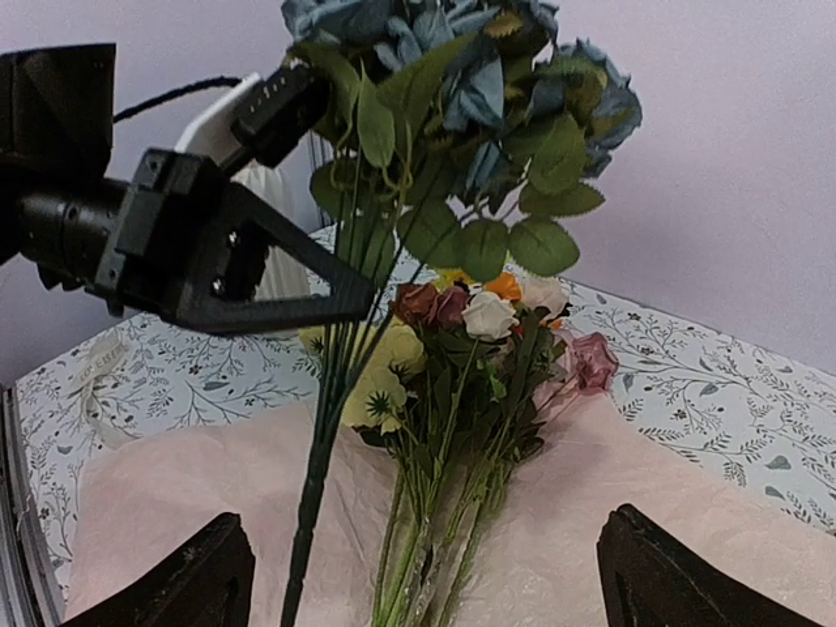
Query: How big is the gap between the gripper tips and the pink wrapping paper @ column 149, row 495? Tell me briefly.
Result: Close to 35.3 centimetres.
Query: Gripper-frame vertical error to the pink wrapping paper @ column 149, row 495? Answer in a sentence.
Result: You'd move 19.9 centimetres down.
